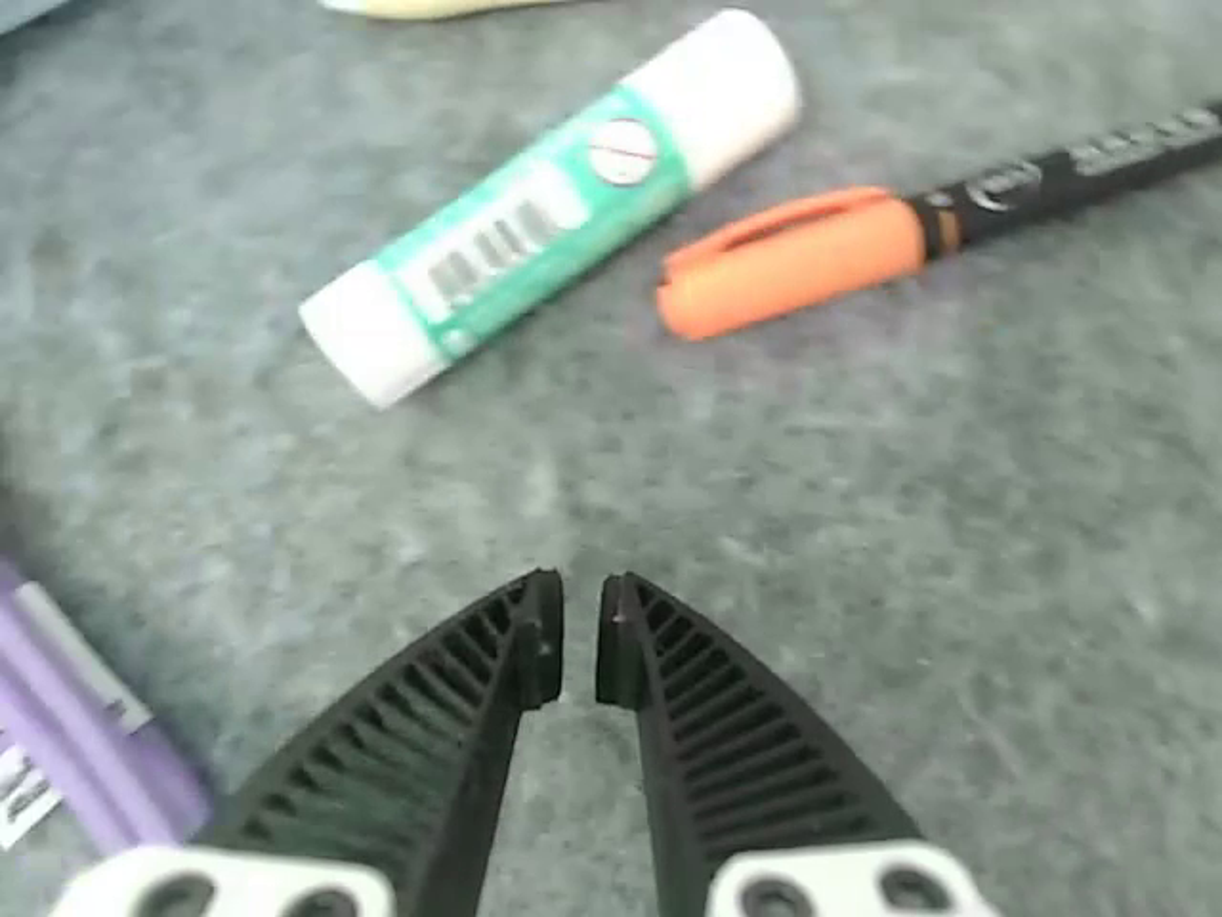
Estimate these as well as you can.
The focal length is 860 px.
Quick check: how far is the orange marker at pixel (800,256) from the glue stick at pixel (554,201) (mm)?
Taking depth into account, the orange marker at pixel (800,256) and the glue stick at pixel (554,201) are 38 millimeters apart.
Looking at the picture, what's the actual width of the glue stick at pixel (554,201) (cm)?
The real-world width of the glue stick at pixel (554,201) is close to 1.9 centimeters.
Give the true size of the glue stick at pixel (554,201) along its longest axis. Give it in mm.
The real-world length of the glue stick at pixel (554,201) comes to approximately 82 millimeters.
